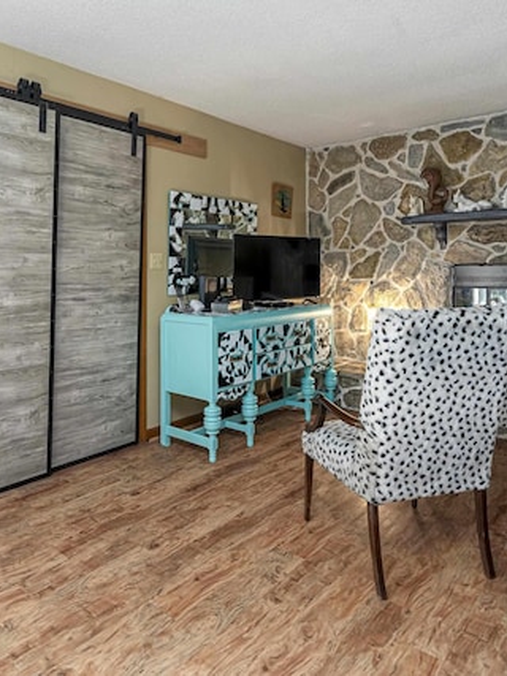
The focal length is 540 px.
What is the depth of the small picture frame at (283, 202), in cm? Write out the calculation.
Opposite edges: (282, 183), (282, 218)
True size ≈ 31.5 cm
Apparent size = 218 - 183 = 35 px
Depth = focal length × true size / apparent size = 540 × 31.5 / 35 = 486.0 cm
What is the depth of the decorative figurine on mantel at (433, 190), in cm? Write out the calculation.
Opposite edges: (432, 166), (438, 213)
True size ≈ 37.6 cm
Apparent size = √((438 - 432)² + (213 - 166)²) = 47 px
Depth = focal length × true size / apparent size = 540 × 37.6 / 47 = 432.0 cm
